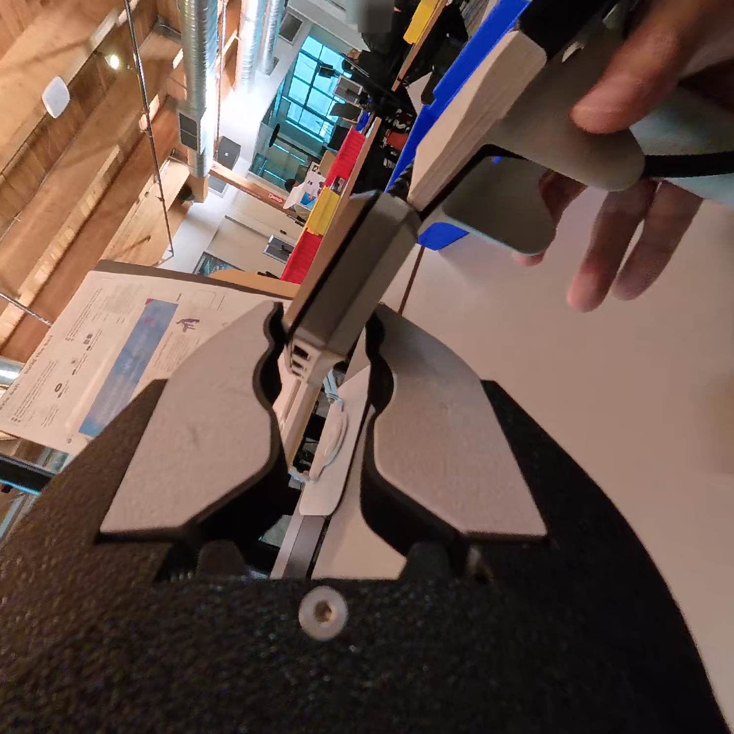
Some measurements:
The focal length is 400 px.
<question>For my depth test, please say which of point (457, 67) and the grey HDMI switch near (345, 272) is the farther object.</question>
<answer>Point (457, 67) is more distant.</answer>
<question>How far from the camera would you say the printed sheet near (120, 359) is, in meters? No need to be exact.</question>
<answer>Approximately 0.53 m.</answer>
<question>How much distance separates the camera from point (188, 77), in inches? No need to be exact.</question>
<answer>Looks like 166 in.</answer>
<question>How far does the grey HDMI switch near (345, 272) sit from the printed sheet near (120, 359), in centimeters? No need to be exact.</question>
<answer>Approximately 57 cm.</answer>
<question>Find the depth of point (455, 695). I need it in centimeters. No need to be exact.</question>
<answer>About 5 cm.</answer>
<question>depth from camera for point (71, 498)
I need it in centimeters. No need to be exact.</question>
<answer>Estimated at 6 cm.</answer>
